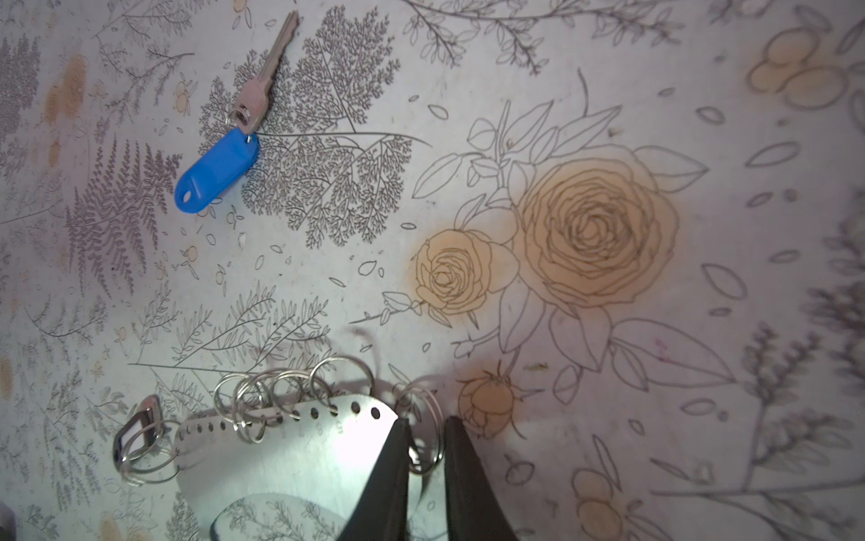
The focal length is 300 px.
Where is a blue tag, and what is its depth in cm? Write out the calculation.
Pixel: (232, 154)
Edges: (177, 207), (255, 134)
Size in the image = √((255 - 177)² + (207 - 134)²) = 107 px
Actual size ≈ 4.9 cm
Depth = focal length · actual size / size in the image = 300 · 4.9 / 107 = 13.7 cm
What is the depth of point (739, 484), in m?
0.069
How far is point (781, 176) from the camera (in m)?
0.067
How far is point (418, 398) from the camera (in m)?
0.104
